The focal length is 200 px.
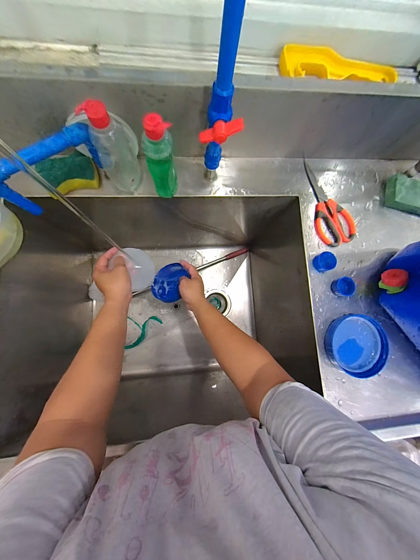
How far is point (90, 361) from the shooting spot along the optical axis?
319 mm

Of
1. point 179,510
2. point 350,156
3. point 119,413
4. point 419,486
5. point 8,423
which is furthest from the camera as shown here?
point 119,413

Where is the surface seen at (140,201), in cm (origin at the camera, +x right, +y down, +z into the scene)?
(-28.1, -31.4, 82.0)

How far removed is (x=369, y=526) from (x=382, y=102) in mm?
524

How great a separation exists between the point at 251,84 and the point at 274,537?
1.673 ft

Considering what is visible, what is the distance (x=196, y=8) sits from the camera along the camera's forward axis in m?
0.293

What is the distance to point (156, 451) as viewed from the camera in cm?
25.7

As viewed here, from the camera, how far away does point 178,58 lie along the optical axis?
0.322 metres

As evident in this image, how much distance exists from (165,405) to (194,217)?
2.292ft

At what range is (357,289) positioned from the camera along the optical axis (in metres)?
0.439

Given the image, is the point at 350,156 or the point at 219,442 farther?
the point at 350,156

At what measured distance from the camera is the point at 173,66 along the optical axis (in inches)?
12.42

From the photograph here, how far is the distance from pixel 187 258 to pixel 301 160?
1.575 ft

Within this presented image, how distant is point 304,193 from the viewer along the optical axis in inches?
17.86

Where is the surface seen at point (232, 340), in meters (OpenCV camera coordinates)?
(0.044, 0.116, 0.394)

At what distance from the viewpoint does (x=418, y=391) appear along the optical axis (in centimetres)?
44.3

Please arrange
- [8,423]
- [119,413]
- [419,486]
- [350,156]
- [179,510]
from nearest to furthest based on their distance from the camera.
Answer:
[419,486] → [179,510] → [8,423] → [350,156] → [119,413]

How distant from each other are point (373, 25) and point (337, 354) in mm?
558

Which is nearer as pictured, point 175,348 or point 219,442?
point 219,442

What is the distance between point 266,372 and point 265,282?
0.434m

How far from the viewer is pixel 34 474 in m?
0.198

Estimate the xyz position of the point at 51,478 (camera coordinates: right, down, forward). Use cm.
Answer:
(-15.2, 19.1, 19.6)

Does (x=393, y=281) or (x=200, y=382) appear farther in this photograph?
(x=200, y=382)
